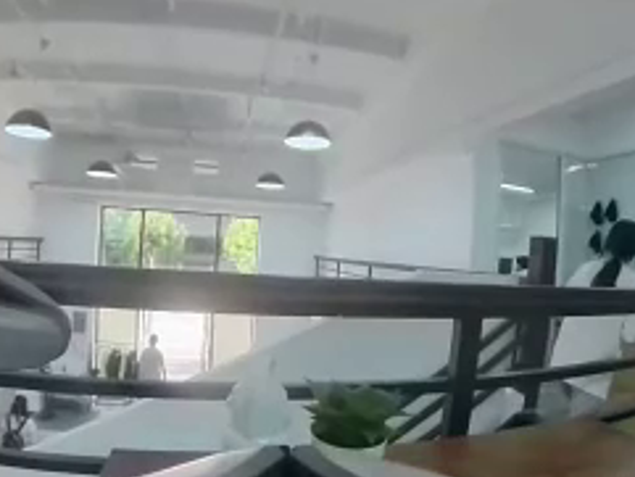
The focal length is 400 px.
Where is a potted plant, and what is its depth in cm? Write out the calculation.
Position in the image: (349, 417)
Endpoints: (311, 416), (387, 424)
Size in the image = √((387 - 311)² + (424 - 416)²) = 76 px
Real size ≈ 10.0 cm
Depth = focal length × real size / size in the image = 400 × 10.0 / 76 = 52.6 cm
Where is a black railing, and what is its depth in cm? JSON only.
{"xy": [525, 309], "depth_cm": 89.5}
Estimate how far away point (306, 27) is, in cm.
411.1
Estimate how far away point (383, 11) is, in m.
3.745
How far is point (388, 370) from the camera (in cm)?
237.8
